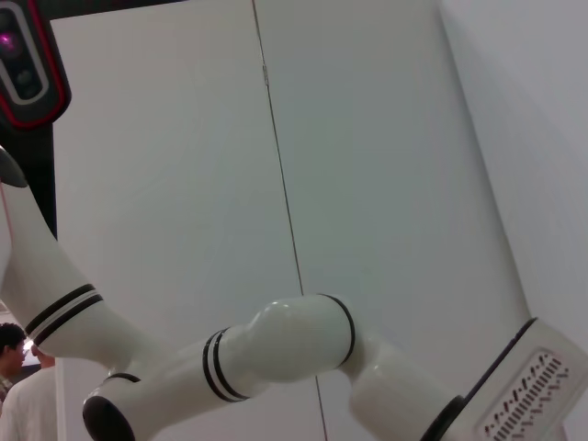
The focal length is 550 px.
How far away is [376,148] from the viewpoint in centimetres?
99.7

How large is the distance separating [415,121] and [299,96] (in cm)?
21.8

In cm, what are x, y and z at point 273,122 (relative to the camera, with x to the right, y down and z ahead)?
(-4.9, -18.0, 100.6)

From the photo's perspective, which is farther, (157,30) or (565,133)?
(157,30)

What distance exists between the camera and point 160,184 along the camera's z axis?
0.956 m

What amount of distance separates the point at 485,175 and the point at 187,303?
22.07 inches

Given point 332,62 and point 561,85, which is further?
point 332,62

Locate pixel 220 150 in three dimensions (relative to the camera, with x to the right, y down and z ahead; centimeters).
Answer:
(-14.0, -12.7, 98.1)

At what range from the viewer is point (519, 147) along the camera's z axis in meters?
0.891

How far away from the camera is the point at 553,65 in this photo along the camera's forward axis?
2.640 ft

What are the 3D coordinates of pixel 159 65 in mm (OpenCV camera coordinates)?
(-259, -287, 1027)

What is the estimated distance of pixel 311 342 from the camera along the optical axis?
450 millimetres

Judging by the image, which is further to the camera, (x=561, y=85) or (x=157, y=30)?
(x=157, y=30)

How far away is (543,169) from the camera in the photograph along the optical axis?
0.838 m

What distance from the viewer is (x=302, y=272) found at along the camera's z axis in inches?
36.38

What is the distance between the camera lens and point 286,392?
0.867m

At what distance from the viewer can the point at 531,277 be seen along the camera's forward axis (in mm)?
887

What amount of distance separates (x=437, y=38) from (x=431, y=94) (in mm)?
125

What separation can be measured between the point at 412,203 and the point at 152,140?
18.45 inches

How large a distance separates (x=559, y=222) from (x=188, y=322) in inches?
22.74

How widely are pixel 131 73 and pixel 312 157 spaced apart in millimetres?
365
